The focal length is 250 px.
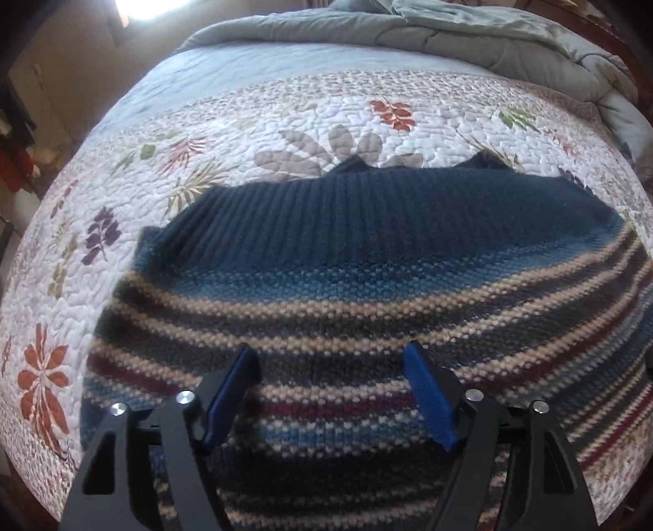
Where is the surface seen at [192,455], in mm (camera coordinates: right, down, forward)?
(-34, 47, 44)

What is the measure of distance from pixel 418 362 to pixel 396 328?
24 millimetres

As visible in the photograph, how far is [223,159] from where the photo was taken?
0.794 feet

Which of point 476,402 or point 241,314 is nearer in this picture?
point 476,402

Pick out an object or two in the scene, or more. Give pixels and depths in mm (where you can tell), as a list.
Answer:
- striped knit sweater (337, 295): 123 mm
- grey-green comforter (472, 34)
- floral quilt (171, 120): 351 mm

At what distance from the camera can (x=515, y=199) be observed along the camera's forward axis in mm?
148

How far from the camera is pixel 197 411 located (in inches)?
2.50

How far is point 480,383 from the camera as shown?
89 millimetres

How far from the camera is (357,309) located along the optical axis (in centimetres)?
11.9

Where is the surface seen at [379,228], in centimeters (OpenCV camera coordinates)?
(3.1, -2.2, 14.5)

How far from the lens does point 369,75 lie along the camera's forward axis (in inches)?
14.39

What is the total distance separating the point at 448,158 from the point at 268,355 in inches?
9.42

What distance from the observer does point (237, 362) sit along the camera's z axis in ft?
0.306

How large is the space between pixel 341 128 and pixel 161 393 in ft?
0.939

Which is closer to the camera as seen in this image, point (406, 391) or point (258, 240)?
point (406, 391)

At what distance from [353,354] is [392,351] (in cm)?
1.8

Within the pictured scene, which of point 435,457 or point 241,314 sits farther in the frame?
point 241,314

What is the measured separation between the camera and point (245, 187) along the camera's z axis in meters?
0.188
